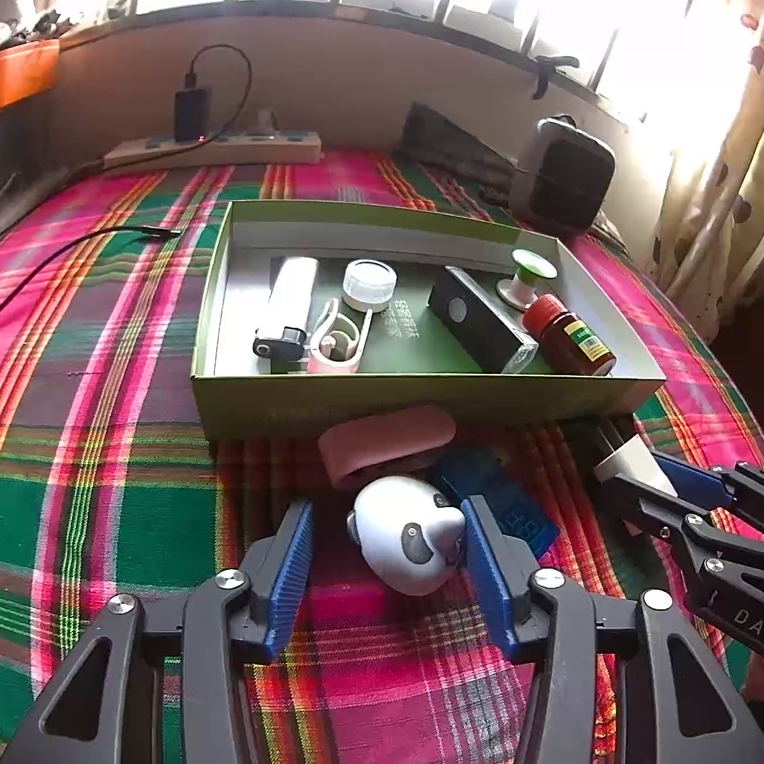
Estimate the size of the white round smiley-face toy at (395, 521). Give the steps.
Actual size ≈ 3.8 cm
Edges: (361, 490), (452, 573)
Size in the image = √((452 − 361)² + (573 − 490)²) = 123 px
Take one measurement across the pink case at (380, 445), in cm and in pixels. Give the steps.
Actual size ≈ 4.8 cm
Edges: (324, 462), (455, 424)
Size in the image = √((455 − 324)² + (462 − 424)²) = 136 px
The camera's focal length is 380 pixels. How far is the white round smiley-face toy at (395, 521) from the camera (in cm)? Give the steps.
Distance from the camera = focal length × actual size / size in the image = 380 × 3.8 / 123 = 11.7 cm
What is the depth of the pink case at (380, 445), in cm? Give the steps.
Distance from the camera = focal length × actual size / size in the image = 380 × 4.8 / 136 = 13.4 cm
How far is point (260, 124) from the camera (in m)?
0.335
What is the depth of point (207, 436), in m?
0.131
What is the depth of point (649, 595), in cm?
6.3
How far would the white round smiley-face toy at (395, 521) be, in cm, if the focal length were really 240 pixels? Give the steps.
Distance from the camera = focal length × actual size / size in the image = 240 × 3.8 / 123 = 7.4 cm
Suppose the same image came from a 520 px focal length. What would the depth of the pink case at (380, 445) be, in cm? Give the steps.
Distance from the camera = focal length × actual size / size in the image = 520 × 4.8 / 136 = 18.4 cm
